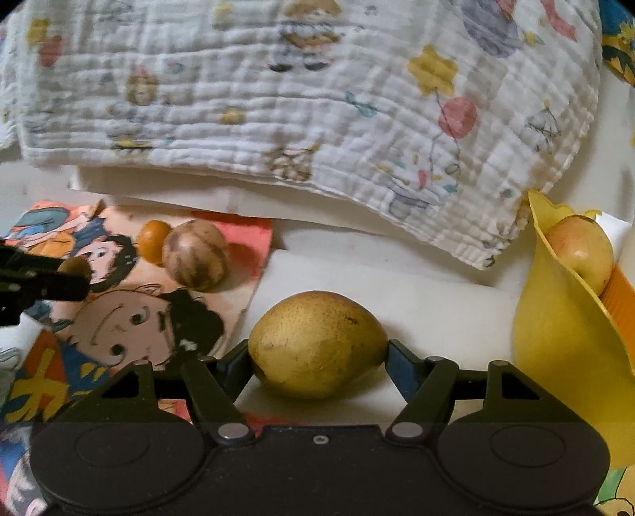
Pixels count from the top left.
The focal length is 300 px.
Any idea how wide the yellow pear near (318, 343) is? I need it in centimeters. Looks like 5.5 cm.
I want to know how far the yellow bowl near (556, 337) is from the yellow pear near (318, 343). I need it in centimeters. Approximately 12.1 cm.
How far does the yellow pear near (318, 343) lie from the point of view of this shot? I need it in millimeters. It's roughly 113 mm from the lens.
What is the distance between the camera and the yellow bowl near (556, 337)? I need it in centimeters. 11.4 cm or so.
